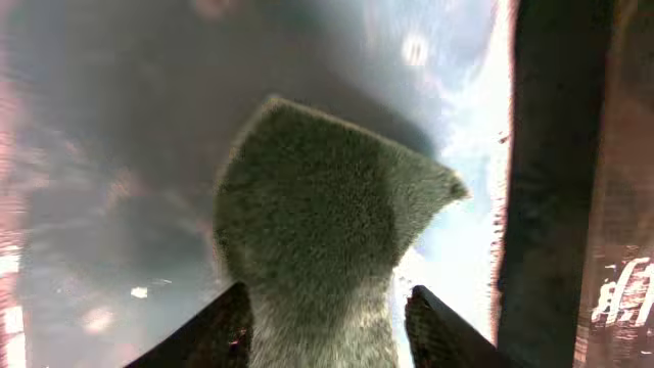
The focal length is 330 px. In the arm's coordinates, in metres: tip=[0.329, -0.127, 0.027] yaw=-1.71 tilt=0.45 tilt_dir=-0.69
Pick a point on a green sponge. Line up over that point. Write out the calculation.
Green sponge: pixel (330, 195)
Where the gripper would land: (308, 271)
Error right in the picture ≈ 0.008 m
Error up in the picture ≈ 0.027 m
Picture right, in the arm's axes = (cos(yaw), sin(yaw)) = (cos(-1.71), sin(-1.71)) = (-0.139, -0.990)
Picture up, in the arm's axes = (-sin(yaw), cos(yaw)) = (0.990, -0.139)
Move = error right · picture right + error up · picture up = 0.008 · (-0.139, -0.990) + 0.027 · (0.990, -0.139) = (0.026, -0.012) m
Goal = tip + move = (0.329, -0.127) + (0.026, -0.012) = (0.355, -0.139) m
Distance to move = √(0.026² + (-0.012)²) = 0.029 m
Already lined up (within 0.02 m)? 0.029 ≥ 0.02, so no
